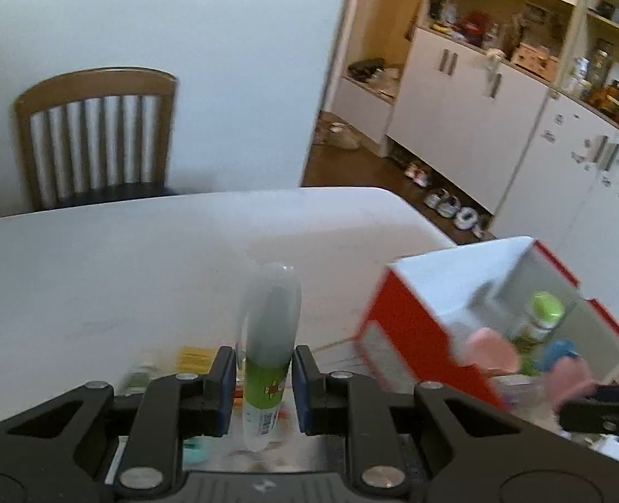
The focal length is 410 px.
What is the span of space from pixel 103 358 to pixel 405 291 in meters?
0.282

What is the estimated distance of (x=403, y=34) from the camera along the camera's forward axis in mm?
2667

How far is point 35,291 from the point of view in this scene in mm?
370

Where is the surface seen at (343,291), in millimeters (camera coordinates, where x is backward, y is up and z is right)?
(-498, -48, 42)

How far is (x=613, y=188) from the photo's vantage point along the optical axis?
153.3 cm

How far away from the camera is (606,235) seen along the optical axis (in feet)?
5.252

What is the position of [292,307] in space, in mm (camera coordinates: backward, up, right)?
(-130, -18, -5)

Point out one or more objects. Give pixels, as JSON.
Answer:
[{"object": "clear-capped glue stick", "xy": [268, 347]}]

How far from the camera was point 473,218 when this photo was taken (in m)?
2.280

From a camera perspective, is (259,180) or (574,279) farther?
(259,180)

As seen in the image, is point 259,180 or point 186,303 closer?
point 186,303

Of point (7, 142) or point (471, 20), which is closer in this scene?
point (7, 142)

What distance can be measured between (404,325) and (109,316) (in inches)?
11.27

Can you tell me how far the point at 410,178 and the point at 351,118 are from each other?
0.703m

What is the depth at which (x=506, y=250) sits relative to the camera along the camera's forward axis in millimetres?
490

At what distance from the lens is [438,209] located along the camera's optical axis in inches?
94.38

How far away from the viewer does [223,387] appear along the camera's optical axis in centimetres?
10.8

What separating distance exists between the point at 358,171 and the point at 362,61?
1018 millimetres
